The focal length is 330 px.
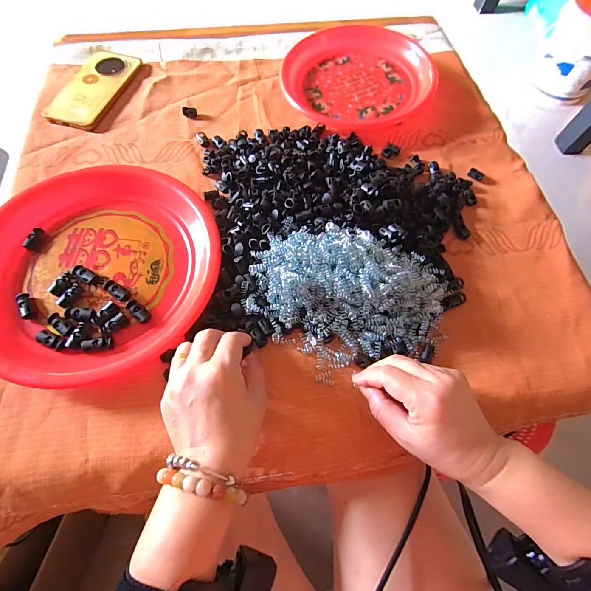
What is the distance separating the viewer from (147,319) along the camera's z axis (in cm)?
34.3

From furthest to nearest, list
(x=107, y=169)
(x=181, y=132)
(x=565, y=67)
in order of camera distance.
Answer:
(x=565, y=67) → (x=181, y=132) → (x=107, y=169)

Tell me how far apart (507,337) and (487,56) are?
5.122 feet

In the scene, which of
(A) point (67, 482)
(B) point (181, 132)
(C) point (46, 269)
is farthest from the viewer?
(B) point (181, 132)

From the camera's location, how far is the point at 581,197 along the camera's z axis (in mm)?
1499

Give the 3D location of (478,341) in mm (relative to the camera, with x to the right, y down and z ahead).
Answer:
(199, 50, 357)

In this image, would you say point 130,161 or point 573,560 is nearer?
point 573,560

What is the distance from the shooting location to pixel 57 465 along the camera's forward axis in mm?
289

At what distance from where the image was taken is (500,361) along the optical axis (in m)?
0.349

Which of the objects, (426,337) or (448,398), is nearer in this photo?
(448,398)

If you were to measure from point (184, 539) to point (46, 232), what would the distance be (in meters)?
0.360

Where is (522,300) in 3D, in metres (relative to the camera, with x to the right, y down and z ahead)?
(0.262, 0.006, 0.380)

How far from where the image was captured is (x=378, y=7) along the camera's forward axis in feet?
5.877

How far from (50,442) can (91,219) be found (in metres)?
0.245

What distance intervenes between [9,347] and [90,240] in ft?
0.445

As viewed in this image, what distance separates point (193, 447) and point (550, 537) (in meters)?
0.271

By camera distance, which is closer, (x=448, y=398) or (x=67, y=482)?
(x=448, y=398)

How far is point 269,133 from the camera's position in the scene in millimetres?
460

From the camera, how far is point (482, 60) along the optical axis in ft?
4.579

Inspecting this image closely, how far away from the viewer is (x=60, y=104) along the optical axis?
46.3 centimetres

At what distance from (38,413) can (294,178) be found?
351mm

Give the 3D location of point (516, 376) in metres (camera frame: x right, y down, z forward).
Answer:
(0.229, 0.085, 0.342)

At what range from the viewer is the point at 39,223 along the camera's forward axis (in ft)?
1.257
